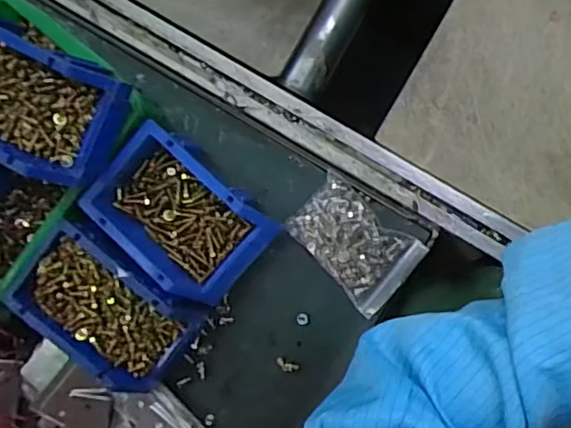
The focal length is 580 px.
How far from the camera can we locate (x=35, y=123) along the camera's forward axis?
0.537 m

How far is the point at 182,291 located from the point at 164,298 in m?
0.019

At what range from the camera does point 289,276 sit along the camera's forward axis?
600 millimetres

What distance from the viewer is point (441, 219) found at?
57.5 cm

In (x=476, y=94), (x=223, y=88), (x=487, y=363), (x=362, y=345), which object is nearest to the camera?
(x=487, y=363)

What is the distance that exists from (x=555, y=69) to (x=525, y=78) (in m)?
0.030

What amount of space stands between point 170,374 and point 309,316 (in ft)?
0.492

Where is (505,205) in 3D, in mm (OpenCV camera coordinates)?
(222, -8, 561)

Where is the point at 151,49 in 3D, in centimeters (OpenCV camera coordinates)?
(-14.1, -17.6, 63.6)

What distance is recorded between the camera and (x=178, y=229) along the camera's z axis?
585mm

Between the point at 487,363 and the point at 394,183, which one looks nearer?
the point at 487,363

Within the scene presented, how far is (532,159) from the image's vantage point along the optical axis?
55.2 centimetres

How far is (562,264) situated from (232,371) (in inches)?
17.33

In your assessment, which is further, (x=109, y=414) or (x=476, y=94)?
(x=109, y=414)

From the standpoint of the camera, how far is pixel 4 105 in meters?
0.539

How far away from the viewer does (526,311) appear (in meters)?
0.252

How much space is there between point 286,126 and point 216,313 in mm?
204

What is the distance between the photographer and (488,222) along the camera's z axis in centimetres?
56.8

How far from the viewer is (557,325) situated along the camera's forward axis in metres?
0.240

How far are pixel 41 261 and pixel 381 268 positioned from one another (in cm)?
32.3

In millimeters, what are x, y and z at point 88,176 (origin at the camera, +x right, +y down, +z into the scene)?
(-174, -34, 547)

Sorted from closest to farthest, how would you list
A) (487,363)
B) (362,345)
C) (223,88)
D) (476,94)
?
(487,363) < (362,345) < (476,94) < (223,88)
